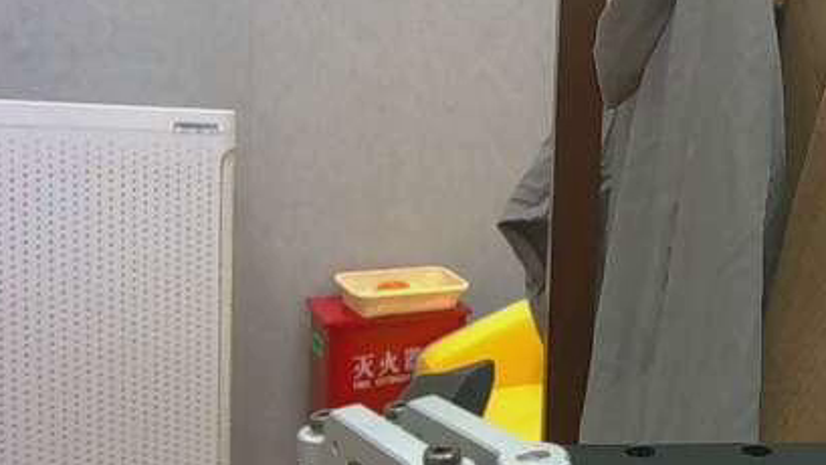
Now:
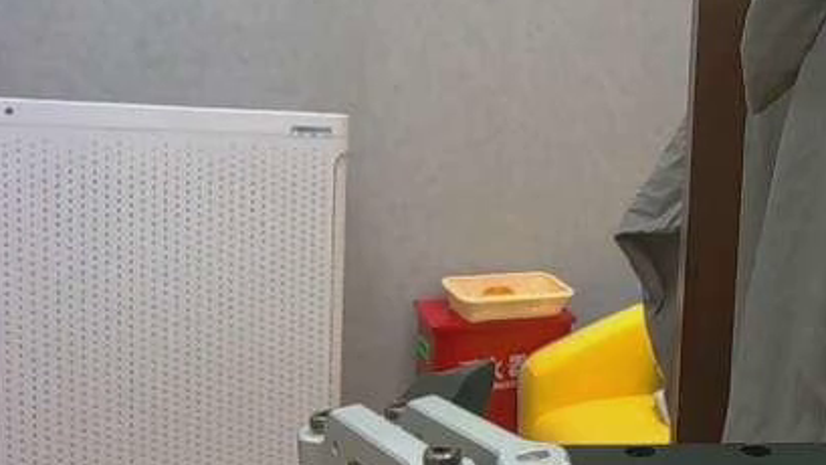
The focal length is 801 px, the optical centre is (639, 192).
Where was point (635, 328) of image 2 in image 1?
[526, 318]
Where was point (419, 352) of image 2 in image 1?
[312, 349]
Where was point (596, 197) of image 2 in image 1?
[490, 191]
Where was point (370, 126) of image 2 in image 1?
[258, 122]
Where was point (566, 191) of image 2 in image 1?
[460, 186]
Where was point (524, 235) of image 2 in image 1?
[418, 230]
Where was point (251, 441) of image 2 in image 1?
[135, 443]
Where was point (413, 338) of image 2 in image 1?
[306, 335]
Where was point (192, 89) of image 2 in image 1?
[64, 85]
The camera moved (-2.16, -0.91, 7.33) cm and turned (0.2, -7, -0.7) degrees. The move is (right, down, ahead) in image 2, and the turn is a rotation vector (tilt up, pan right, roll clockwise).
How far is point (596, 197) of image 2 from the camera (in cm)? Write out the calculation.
Match in image 1: (490, 191)
Lens distortion: small
Corrected for the turn = (490, 191) rotated by (-0.2, 7, 0.7) degrees = (589, 193)
Shift in x = 589 − 596 = -7 px, too small to triangulate
Estimated depth ≈ 216.7 cm
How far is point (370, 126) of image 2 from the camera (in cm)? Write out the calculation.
Match in image 1: (258, 122)
Lens distortion: small
Corrected for the turn = (258, 122) rotated by (-0.2, 7, 0.7) degrees = (373, 124)
Shift in x = 373 − 370 = 3 px, too small to triangulate
Estimated depth ≈ 186.5 cm
